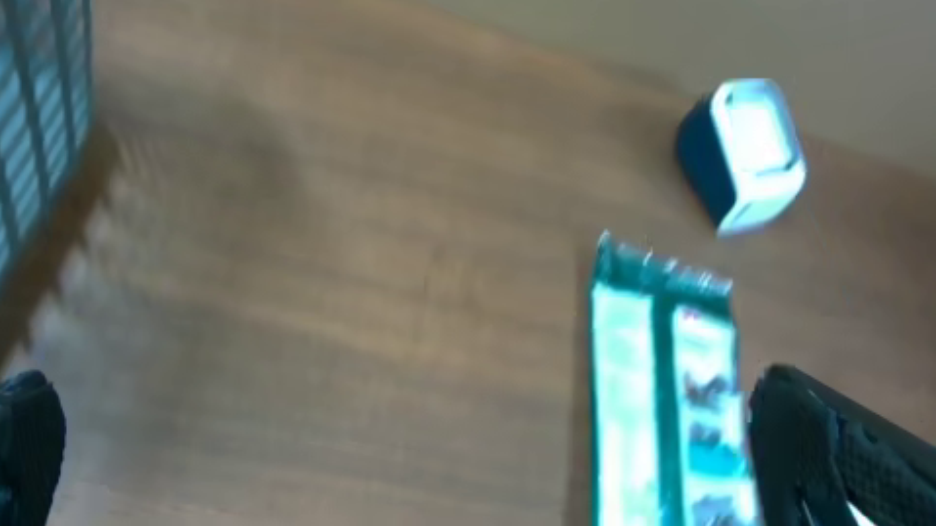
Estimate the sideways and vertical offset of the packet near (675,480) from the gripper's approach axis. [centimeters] Move 18.1 cm right and 31.7 cm down.
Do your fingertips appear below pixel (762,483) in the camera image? No.
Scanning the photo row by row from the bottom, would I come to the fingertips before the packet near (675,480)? No.
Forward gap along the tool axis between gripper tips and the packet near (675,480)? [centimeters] Still 24.0 cm.
